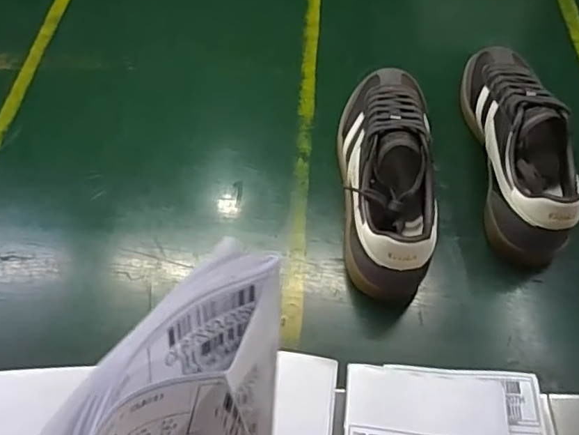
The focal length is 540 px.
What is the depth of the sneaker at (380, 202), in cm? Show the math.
Edge pixels: (378, 69), (395, 306)
Real size across the view ≈ 23.4 cm
Apparent size = √((395 - 378)² + (306 - 69)²) = 238 px
Distance = focal length · real size / apparent size = 540 · 23.4 / 238 = 53.1 cm
